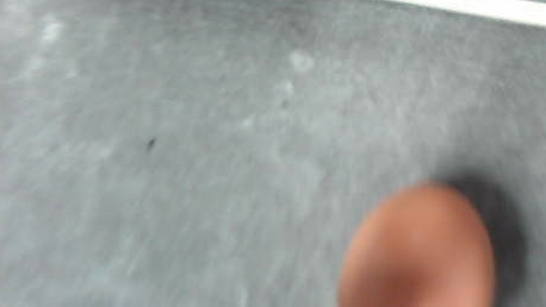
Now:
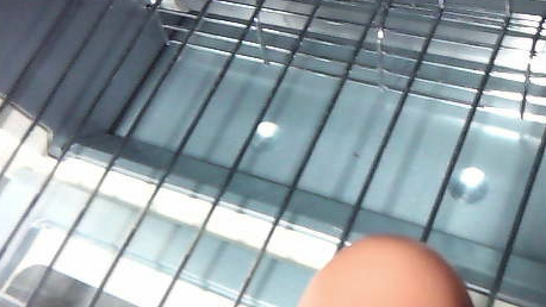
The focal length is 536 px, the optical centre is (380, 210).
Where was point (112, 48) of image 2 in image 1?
out of view
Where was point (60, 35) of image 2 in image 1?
out of view
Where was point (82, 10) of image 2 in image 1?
out of view
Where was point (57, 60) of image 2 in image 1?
out of view
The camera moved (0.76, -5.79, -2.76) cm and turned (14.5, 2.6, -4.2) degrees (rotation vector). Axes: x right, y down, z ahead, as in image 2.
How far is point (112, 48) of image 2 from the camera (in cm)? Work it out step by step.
In image 1: out of view, so can't triangulate
Depth by eye: about 26.3 cm
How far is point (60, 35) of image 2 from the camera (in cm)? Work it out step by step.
In image 1: out of view, so can't triangulate
Depth by eye: about 23.8 cm
